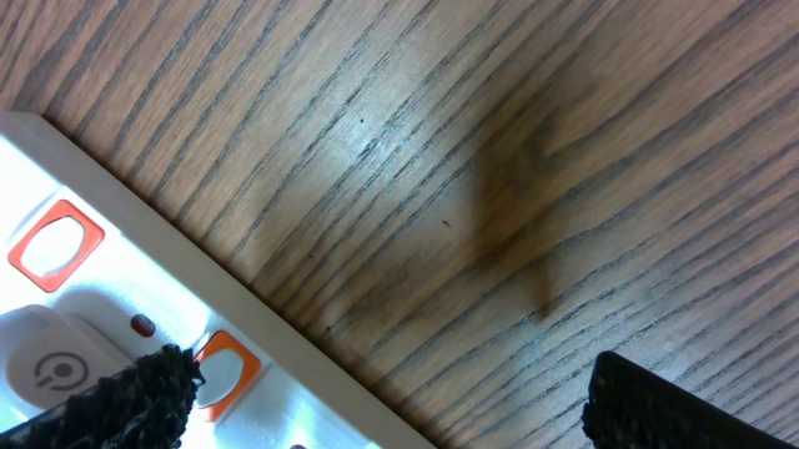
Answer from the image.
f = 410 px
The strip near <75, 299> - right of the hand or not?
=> nope
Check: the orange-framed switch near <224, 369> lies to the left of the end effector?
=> yep
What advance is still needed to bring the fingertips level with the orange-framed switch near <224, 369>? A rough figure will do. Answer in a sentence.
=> The fingertips would come level with the orange-framed switch near <224, 369> after a forward move of 0.01 m.
